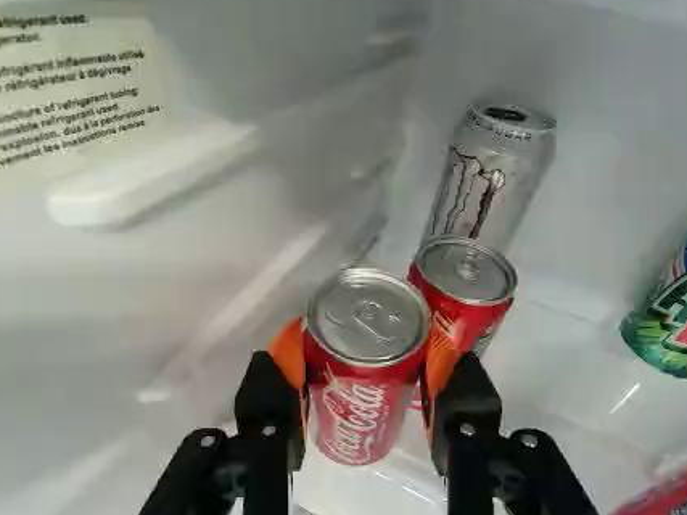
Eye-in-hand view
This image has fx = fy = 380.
Looking at this photo, what's the depth of the surface at (x=86, y=375)? Measure in millimeters. 126 millimeters
Tell me which of the surface at (x=39, y=322) and the surface at (x=543, y=24) sits nearer to the lens. The surface at (x=39, y=322)
Distance of the surface at (x=103, y=70) from the lens? Measure in millimeters. 99 millimeters
What depth would a depth sensor at the camera report for the surface at (x=583, y=123)? Measure in millimeters. 280 millimeters
